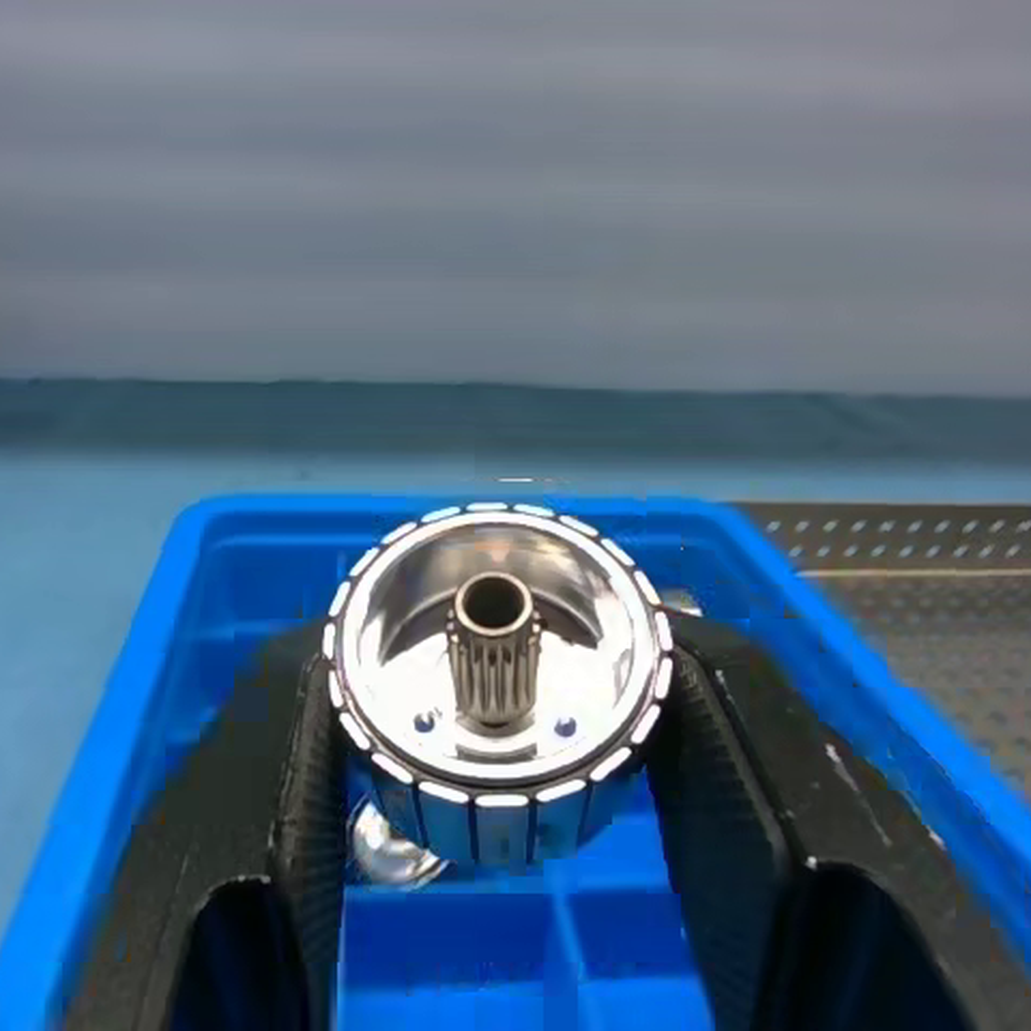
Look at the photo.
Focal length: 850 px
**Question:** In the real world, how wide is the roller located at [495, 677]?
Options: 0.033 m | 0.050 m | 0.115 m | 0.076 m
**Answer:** 0.033 m

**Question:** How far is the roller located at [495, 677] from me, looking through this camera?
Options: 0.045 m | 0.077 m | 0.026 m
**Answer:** 0.077 m

